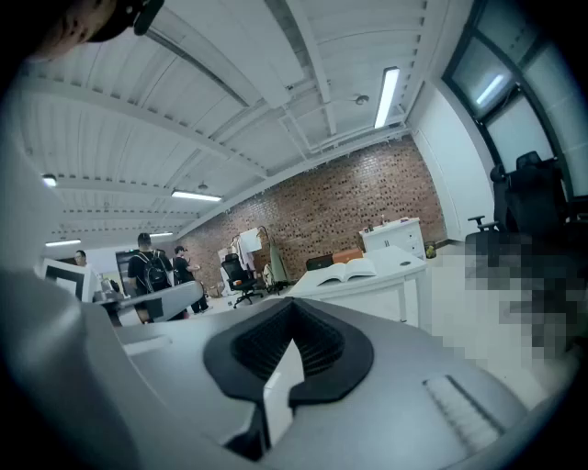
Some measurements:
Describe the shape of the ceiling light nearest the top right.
It is a long, narrow rectangle.

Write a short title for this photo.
Wide-Angle View of a Bright Workspace

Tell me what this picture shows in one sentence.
A fisheye view past a grey and black gripper shows a room with a brick wall, a white table holding an open book, black office chairs, and several people standing on the left.

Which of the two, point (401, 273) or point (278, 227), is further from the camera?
Point (278, 227)

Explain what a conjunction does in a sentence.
A conjunction joins words, phrases or clauses together.

